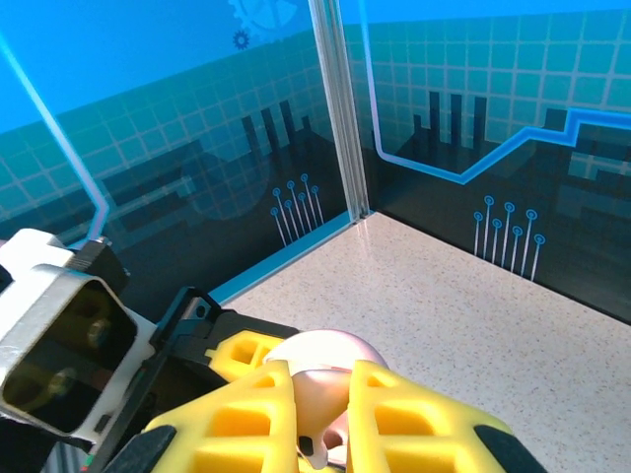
[INFO] the spot at [143, 212] depth (from camera): 68 cm
[INFO] distance camera to the spot at [226, 226]: 78 cm
[INFO] closer one (the spot at [489, 139], the spot at [580, 183]): the spot at [580, 183]
[INFO] the spot at [226, 226] → the spot at [106, 285] length: 66 cm
